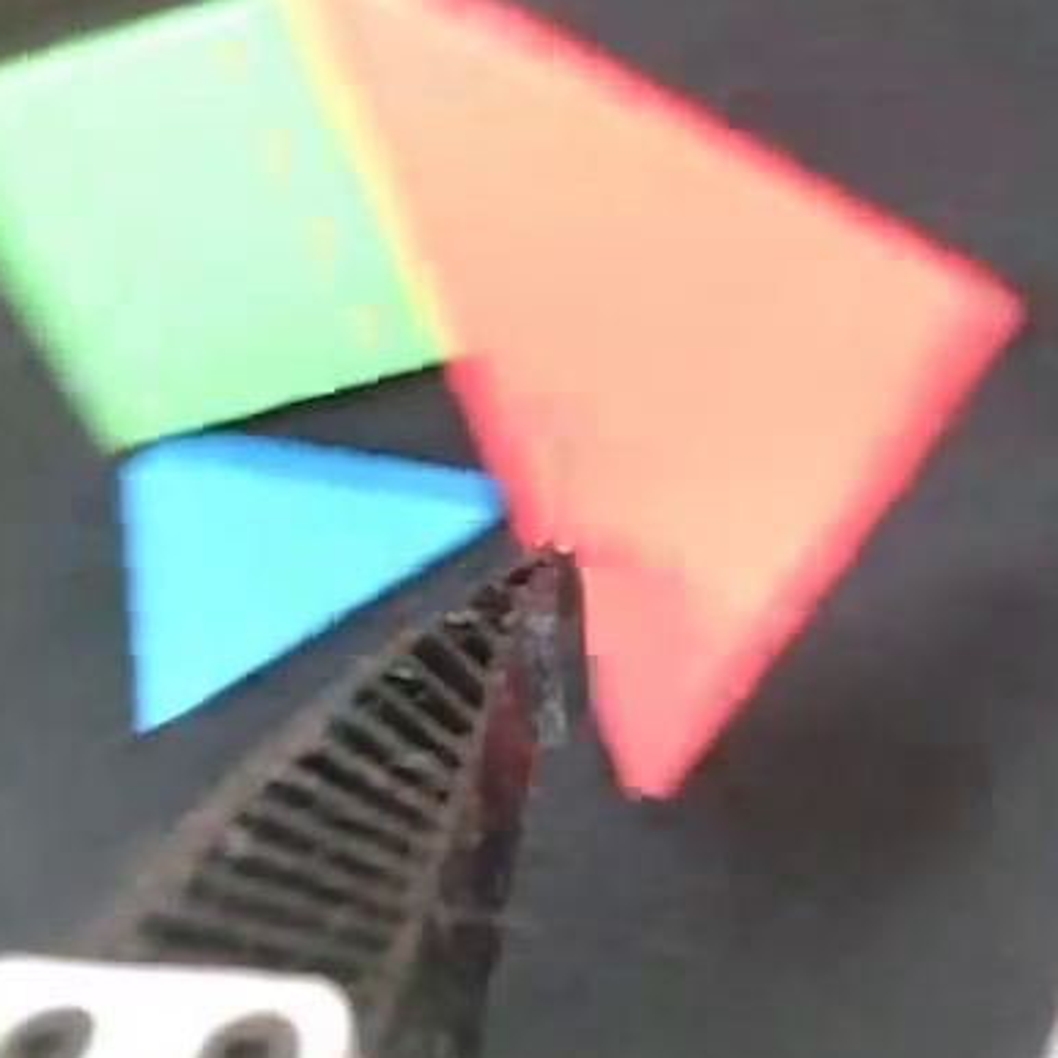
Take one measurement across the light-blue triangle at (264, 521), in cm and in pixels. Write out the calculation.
Real span ≈ 2.4 cm
Edges: (213, 435), (327, 628)
Span in pixels = √((327 − 213)² + (628 − 435)²) = 224 px
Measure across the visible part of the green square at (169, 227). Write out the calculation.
Real span ≈ 3.8 cm
Edges: (103, 32), (235, 418)
Span in pixels = √((235 − 103)² + (418 − 32)²) = 408 px
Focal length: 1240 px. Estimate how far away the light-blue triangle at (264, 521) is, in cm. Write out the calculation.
Distance = focal length × real span / span in pixels = 1240 × 2.4 / 224 = 13.3 cm
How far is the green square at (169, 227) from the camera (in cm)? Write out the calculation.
Distance = focal length × real span / span in pixels = 1240 × 3.8 / 408 = 11.5 cm
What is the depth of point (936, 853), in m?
0.167
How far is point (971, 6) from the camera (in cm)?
11.9
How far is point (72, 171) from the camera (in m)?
0.114
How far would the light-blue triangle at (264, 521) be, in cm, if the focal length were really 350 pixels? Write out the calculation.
Distance = focal length × real span / span in pixels = 350 × 2.4 / 224 = 3.8 cm
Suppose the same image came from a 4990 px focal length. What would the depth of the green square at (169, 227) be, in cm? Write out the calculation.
Distance = focal length × real span / span in pixels = 4990 × 3.8 / 408 = 46.5 cm
